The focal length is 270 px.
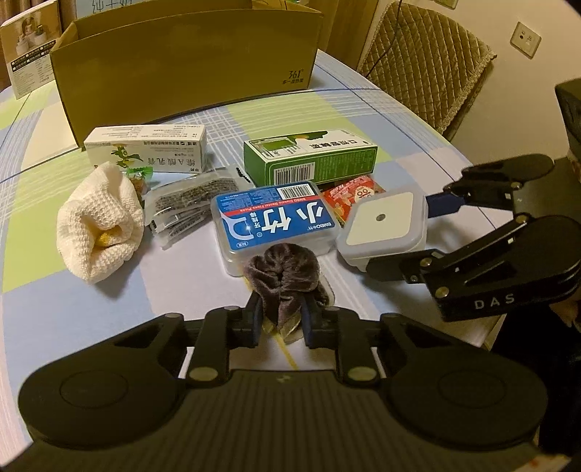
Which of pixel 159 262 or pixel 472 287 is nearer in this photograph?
pixel 472 287

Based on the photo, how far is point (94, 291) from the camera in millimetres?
160

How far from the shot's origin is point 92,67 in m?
0.180

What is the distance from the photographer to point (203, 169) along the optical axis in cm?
24.4

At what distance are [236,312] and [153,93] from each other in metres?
0.268

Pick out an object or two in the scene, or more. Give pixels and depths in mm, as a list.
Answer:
- open cardboard box (181, 69): 246 mm
- blue-lidded floss case (274, 219): 183 mm
- brown velvet scrunchie (281, 268): 149 mm

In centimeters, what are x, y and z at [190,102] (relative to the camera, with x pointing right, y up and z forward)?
(-11.3, 15.6, 29.0)

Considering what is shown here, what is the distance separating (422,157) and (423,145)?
0.040m

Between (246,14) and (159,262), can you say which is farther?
(246,14)

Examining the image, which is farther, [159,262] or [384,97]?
[384,97]

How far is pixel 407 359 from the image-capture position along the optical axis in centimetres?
6.2

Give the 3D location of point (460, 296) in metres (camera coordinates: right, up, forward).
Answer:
(0.083, -0.031, 0.106)

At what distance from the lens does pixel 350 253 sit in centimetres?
18.5

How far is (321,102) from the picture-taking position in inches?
14.27

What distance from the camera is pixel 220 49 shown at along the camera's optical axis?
25.1cm

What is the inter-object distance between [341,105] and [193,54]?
224mm

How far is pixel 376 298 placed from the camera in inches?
7.65

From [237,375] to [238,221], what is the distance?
12.7 cm
